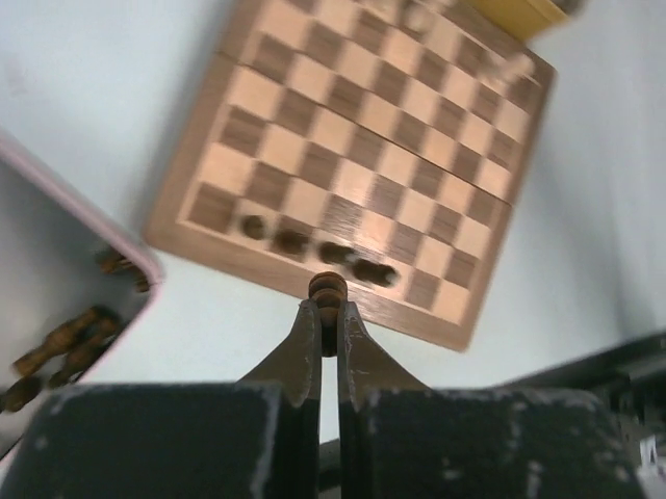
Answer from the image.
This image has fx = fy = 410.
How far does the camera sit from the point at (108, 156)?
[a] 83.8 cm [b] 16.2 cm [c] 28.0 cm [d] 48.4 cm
c
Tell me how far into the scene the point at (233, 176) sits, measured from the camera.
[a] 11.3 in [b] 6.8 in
a
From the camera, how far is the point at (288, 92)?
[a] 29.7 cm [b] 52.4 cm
a
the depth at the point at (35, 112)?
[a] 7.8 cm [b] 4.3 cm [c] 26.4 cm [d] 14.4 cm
c
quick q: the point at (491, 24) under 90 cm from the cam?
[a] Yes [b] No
a
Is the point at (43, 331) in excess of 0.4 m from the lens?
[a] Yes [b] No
b
